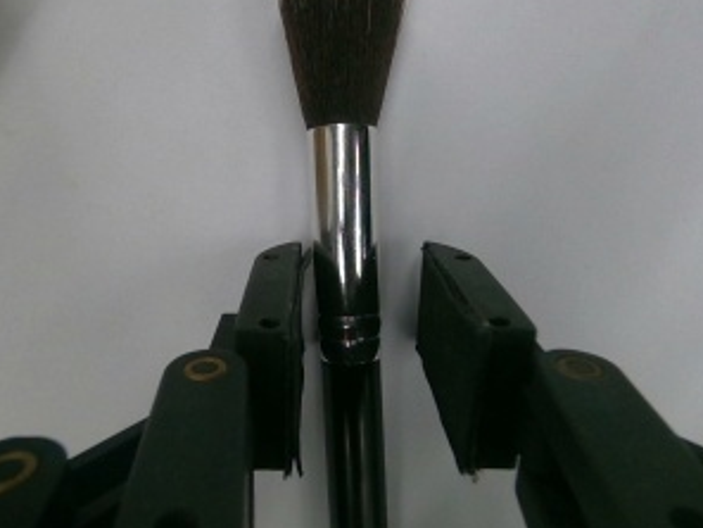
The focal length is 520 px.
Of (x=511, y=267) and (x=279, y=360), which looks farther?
(x=511, y=267)

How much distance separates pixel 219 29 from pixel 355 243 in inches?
2.20

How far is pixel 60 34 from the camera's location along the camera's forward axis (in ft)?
0.337

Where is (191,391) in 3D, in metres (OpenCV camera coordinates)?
(-0.019, 0.015, 0.061)

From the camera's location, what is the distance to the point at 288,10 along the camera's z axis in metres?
0.085

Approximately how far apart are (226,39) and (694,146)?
3.98 inches

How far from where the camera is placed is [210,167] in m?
0.106

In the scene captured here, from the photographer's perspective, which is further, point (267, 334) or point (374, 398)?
point (374, 398)

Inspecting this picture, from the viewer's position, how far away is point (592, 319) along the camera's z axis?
0.114 metres

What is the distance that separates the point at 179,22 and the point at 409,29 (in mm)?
48

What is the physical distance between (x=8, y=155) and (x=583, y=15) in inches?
4.91

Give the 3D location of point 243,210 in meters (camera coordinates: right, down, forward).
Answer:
(-0.023, -0.011, 0.107)

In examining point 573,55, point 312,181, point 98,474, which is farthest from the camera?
point 573,55

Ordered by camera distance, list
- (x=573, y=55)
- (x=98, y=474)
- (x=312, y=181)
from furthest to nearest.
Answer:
(x=573, y=55) → (x=312, y=181) → (x=98, y=474)

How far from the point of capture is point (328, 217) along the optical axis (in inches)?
3.50

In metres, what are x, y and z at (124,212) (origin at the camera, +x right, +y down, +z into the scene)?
(-0.048, -0.011, 0.105)

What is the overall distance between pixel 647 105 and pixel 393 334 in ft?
0.236

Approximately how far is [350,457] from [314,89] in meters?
0.064

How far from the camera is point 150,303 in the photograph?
107 mm

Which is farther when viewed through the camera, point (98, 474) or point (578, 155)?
point (578, 155)

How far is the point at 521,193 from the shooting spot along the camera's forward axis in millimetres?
111

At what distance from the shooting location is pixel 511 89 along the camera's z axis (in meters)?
0.110

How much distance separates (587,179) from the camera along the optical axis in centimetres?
11.2
